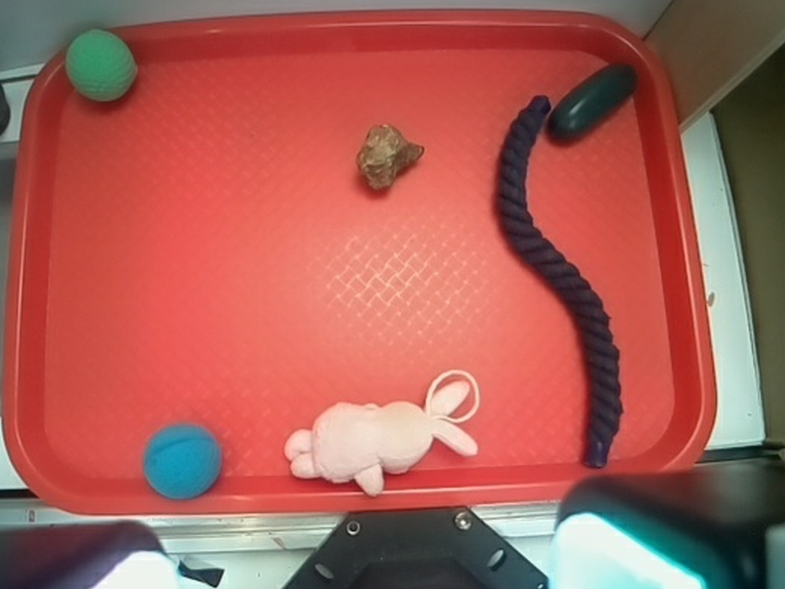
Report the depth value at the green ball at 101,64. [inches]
The camera is 11.3 inches from the green ball at 101,64.

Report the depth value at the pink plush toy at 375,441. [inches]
The camera is 10.1 inches from the pink plush toy at 375,441.

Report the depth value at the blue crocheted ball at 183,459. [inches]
The camera is 10.0 inches from the blue crocheted ball at 183,459.

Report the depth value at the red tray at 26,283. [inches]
The camera is 11.2 inches from the red tray at 26,283.

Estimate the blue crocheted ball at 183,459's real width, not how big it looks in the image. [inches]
Looks like 1.5 inches.

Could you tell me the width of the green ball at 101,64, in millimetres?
The green ball at 101,64: about 44 millimetres.

